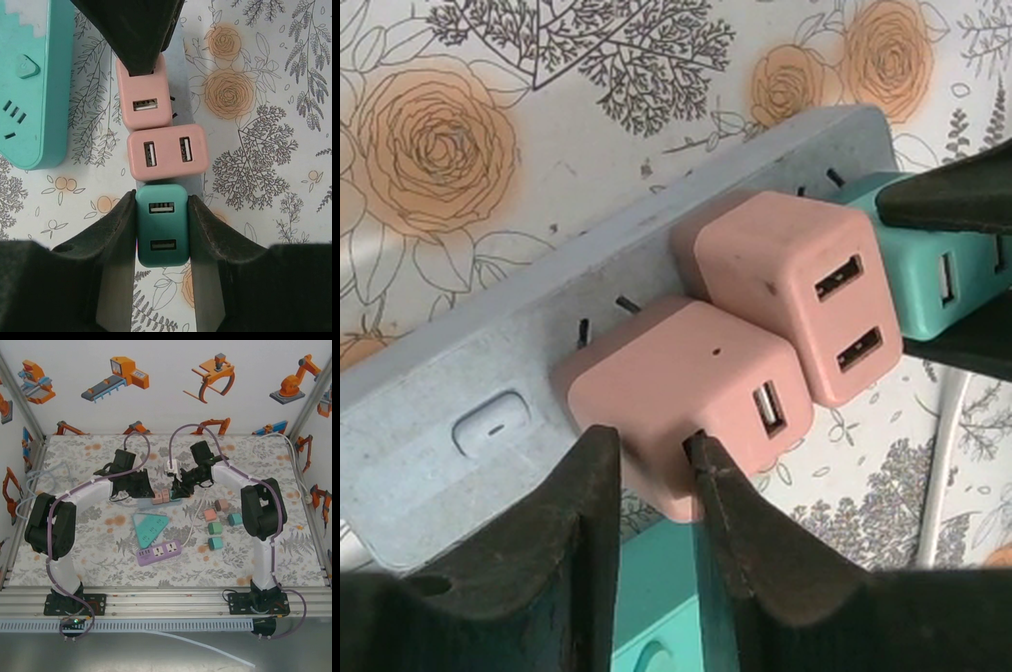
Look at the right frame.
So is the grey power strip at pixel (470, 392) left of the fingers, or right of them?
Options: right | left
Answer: left
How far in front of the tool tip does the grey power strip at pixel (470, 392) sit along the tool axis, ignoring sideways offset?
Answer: 21 mm
